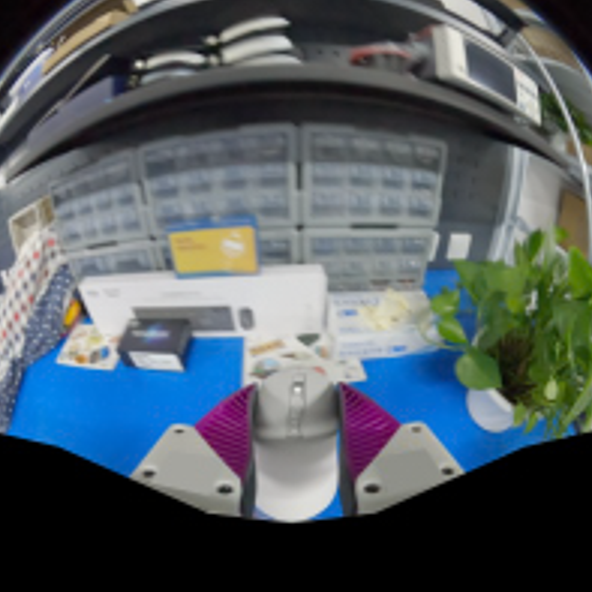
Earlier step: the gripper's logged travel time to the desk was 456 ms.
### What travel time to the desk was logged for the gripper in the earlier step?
It was 456 ms.

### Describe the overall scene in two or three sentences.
A gripper with purple ribbed fingers is at a light-coloured computer mouse over a bright blue work surface. Behind it are several boxes and cards, with clear-fronted storage drawers further back and a shelf above. A leafy green plant stands on the right, and patterned fabric hangs on the left.

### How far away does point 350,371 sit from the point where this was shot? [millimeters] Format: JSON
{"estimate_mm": 443}

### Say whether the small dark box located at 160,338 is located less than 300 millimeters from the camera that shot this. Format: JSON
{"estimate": false}

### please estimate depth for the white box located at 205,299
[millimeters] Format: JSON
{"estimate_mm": 458}

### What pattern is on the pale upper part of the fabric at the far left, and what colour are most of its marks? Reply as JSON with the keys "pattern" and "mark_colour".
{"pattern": "dots", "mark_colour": "red"}

